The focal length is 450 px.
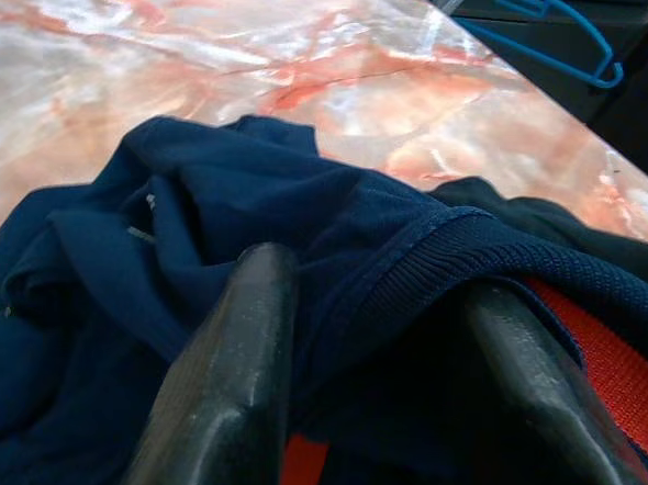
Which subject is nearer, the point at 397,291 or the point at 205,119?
the point at 397,291

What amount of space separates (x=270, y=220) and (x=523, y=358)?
0.260 feet

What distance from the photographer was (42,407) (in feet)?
0.44

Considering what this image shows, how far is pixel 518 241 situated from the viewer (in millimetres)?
75

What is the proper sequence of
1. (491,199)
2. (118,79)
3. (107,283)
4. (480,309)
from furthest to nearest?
(118,79) → (491,199) → (107,283) → (480,309)

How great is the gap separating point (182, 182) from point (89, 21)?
31.0cm

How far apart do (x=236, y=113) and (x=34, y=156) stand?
0.391 feet

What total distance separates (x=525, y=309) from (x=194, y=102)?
27.8 centimetres

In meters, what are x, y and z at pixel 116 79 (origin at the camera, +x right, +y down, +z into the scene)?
(-0.143, -0.113, 0.308)

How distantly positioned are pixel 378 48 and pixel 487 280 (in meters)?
0.38

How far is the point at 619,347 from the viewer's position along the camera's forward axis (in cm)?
7.7

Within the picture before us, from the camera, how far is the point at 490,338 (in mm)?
63

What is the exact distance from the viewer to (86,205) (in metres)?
0.17

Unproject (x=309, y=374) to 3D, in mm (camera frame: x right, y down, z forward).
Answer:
(-3, 24, 80)

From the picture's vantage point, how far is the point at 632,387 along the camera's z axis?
7.6cm

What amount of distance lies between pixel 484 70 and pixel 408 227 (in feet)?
1.25

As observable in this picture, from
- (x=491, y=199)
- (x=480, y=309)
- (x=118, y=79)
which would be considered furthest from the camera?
(x=118, y=79)

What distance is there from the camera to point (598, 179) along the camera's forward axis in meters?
0.30

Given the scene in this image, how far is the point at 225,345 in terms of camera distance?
0.06 metres

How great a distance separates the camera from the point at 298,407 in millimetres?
85

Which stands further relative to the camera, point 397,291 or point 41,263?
point 41,263

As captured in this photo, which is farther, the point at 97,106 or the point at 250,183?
the point at 97,106

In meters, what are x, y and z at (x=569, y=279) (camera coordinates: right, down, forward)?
(0.041, 0.006, 0.075)
